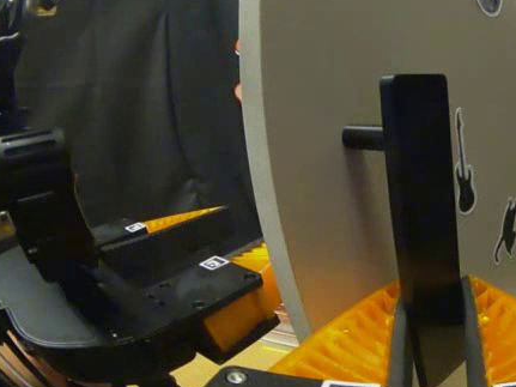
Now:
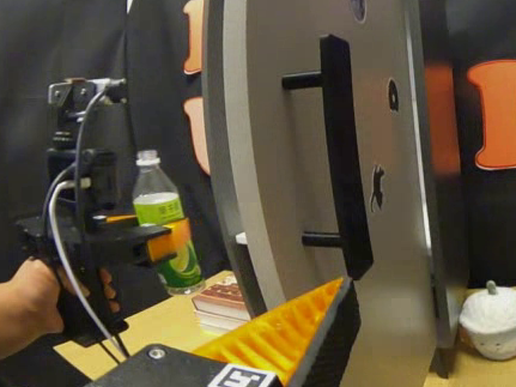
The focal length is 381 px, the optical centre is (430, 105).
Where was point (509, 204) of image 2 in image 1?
out of view
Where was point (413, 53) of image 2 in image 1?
out of view
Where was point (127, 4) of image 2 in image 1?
out of view
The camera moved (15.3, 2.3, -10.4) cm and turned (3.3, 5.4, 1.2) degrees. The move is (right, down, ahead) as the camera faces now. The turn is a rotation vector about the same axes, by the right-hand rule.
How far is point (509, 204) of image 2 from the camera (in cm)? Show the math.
In image 1: out of view, so can't triangulate
Depth by eye ≈ 101.1 cm
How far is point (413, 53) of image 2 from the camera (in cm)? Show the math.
In image 1: out of view, so can't triangulate
Depth by eye ≈ 55.7 cm
